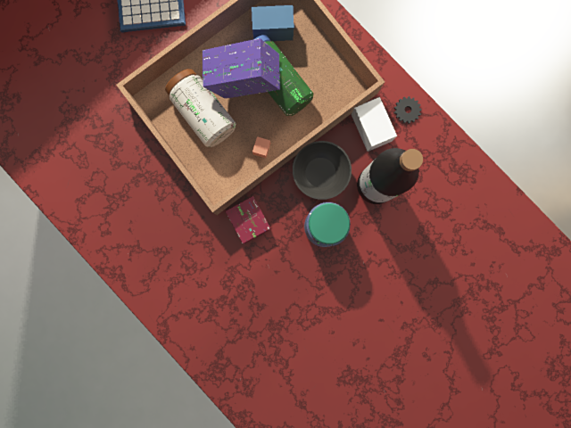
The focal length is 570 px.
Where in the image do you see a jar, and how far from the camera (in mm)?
(327,225), 1005 mm

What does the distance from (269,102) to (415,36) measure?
3.680ft

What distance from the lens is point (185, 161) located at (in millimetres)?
1117

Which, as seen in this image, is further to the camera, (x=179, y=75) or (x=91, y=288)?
(x=91, y=288)

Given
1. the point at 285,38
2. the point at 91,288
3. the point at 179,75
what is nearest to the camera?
the point at 179,75

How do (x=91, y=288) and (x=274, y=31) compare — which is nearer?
(x=274, y=31)

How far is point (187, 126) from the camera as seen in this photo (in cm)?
112.2

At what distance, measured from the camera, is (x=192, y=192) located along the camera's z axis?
1116mm

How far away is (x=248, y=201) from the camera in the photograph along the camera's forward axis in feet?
3.555

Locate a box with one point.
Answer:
[241, 69]

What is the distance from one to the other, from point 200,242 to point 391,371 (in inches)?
17.49

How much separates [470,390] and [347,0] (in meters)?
1.468

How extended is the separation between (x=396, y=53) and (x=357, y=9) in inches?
8.36

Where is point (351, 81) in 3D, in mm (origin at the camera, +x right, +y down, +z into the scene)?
(130, -263, 1133)

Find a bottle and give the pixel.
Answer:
[390,175]

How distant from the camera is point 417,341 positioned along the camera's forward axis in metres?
1.101

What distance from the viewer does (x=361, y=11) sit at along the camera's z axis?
205.0 cm

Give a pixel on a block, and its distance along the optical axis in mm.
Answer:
(261, 147), 1091 mm

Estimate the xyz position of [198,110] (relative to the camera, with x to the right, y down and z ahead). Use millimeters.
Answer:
(-162, -193, 1052)

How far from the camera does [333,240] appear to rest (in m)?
1.003

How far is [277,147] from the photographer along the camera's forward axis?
112.1 cm
